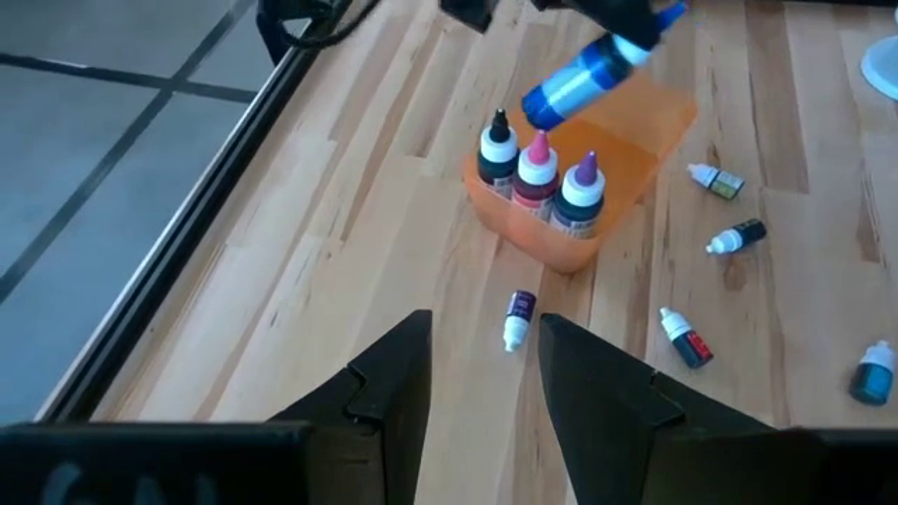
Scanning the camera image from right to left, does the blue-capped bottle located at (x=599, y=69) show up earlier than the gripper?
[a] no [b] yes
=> [b] yes
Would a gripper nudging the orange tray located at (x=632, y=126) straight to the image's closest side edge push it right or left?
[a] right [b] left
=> [a] right
